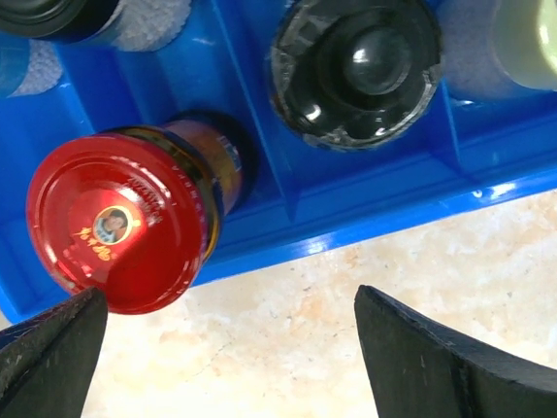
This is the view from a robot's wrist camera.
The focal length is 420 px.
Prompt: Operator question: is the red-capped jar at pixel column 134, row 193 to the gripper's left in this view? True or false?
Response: True

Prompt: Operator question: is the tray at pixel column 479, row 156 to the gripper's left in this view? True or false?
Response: False

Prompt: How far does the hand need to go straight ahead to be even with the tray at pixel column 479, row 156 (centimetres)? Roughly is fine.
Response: 8 centimetres

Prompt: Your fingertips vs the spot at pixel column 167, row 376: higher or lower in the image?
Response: Higher

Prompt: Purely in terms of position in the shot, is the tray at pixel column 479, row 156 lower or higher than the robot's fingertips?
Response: Higher

